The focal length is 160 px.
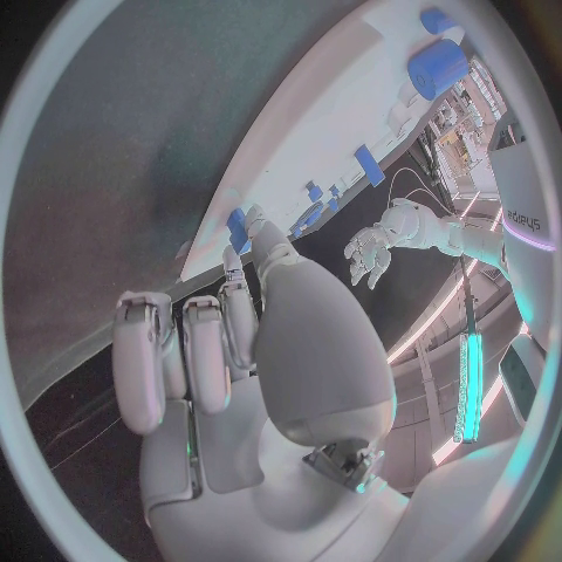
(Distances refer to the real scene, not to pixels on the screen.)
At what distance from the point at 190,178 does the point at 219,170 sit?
18 mm

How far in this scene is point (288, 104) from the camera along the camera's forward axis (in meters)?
0.06

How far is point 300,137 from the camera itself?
0.07 meters

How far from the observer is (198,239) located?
0.386 feet

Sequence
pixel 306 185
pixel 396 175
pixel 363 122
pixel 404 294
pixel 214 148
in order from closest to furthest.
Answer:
1. pixel 214 148
2. pixel 363 122
3. pixel 306 185
4. pixel 396 175
5. pixel 404 294

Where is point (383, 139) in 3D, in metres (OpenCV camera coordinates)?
(0.176, -0.185, 0.183)

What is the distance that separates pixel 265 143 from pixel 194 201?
5.1cm

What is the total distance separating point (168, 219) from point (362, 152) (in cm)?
18.3

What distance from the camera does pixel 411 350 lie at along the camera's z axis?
6.965 feet

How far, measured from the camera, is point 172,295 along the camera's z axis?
7.31 inches

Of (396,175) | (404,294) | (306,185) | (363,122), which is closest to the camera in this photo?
(363,122)

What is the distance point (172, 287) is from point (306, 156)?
178mm

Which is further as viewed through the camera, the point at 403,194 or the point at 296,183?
the point at 403,194

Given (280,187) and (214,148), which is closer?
(214,148)

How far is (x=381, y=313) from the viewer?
3.583 feet

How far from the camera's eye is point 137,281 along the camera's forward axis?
0.10 metres

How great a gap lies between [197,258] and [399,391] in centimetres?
338.1

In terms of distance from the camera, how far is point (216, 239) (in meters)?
0.14

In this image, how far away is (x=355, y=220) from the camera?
0.78 m

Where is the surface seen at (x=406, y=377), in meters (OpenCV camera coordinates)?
(2.357, 1.398, 2.046)

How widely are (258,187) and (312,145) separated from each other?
0.04 meters

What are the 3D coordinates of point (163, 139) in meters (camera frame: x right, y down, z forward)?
(-0.044, -0.044, 0.043)
